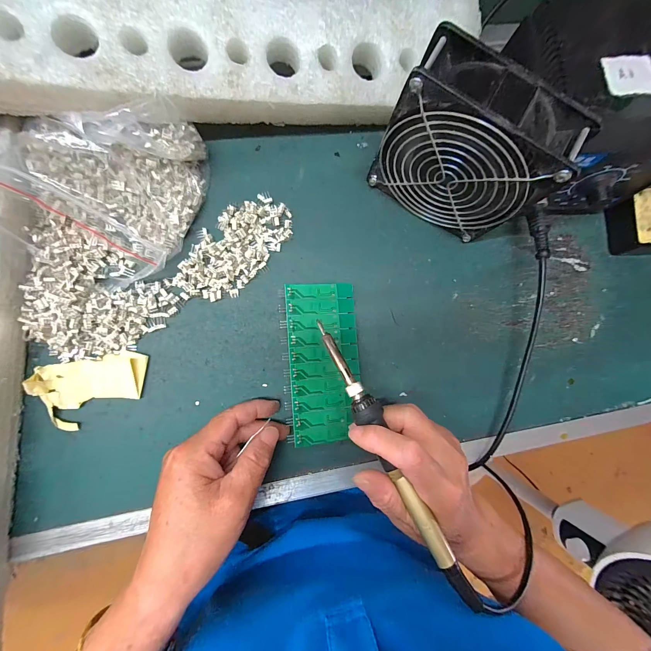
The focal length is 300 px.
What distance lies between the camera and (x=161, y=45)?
21.2cm

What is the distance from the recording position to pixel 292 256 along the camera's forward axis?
0.277 metres

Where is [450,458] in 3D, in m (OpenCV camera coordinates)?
(0.086, 0.092, 0.204)

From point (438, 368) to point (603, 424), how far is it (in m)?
0.184

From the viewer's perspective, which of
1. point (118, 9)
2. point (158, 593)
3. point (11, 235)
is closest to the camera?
point (158, 593)

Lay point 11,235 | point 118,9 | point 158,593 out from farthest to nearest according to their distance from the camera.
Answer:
point 11,235 > point 118,9 > point 158,593

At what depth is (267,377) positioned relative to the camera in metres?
0.268

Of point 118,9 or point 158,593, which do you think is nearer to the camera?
point 158,593

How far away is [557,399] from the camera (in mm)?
291

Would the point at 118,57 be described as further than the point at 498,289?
No

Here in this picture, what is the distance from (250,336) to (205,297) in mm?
52

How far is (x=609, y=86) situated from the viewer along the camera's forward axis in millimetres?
219

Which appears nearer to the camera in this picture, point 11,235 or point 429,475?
point 429,475

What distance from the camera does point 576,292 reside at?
0.300 metres

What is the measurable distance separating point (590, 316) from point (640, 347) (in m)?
0.063

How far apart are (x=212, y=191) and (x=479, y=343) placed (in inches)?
11.43

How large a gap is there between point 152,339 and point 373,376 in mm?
199

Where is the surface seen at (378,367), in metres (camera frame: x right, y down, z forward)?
(0.049, 0.039, 0.277)

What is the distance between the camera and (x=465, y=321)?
0.953ft

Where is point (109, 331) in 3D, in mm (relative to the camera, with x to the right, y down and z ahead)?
(-181, 5, 249)

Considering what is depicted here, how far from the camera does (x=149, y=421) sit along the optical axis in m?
0.256

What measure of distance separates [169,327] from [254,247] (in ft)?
0.340

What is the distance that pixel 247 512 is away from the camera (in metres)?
0.197
